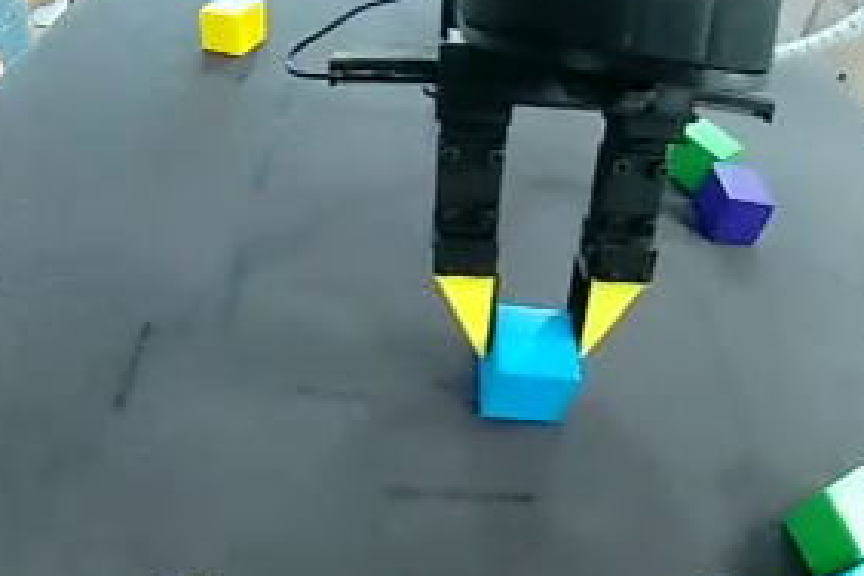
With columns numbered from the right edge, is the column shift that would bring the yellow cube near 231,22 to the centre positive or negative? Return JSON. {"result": "negative"}
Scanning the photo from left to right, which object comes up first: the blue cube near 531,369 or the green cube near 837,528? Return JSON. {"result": "the blue cube"}
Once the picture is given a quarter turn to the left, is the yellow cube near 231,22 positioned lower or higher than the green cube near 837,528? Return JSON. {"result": "lower"}
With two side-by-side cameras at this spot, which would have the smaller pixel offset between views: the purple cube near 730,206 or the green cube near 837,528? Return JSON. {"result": "the purple cube"}
